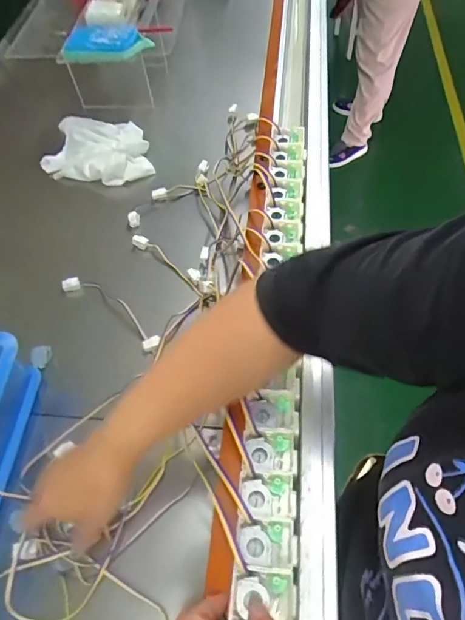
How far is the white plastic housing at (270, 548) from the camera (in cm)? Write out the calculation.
Edge pixels: (237, 544), (297, 544)
True span: about 4.7 cm
Span in pixels = 297 - 237 = 60 px
Focal length: about 440 px
Depth = focal length * true span / span in pixels = 440 * 4.7 / 60 = 34.5 cm
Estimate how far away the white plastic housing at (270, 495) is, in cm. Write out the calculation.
Edge pixels: (239, 493), (296, 493)
True span: about 4.7 cm
Span in pixels = 296 - 239 = 57 px
Depth = focal length * true span / span in pixels = 440 * 4.7 / 57 = 36.3 cm
